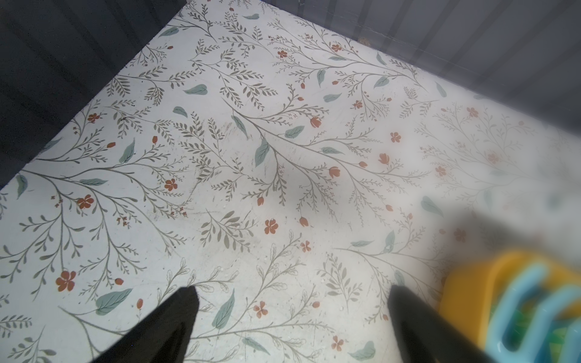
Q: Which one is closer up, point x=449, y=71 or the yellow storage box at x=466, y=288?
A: the yellow storage box at x=466, y=288
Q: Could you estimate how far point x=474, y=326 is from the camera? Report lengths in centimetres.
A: about 16.6 cm
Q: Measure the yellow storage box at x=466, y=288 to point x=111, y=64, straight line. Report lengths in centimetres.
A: about 54.9 cm
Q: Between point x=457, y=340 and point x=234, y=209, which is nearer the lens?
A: point x=457, y=340
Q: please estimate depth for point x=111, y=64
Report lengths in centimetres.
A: about 33.0 cm
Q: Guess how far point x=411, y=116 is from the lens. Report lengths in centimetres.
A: about 30.8 cm
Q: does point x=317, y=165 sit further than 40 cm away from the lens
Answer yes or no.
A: no
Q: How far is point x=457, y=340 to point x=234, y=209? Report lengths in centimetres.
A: about 21.2 cm
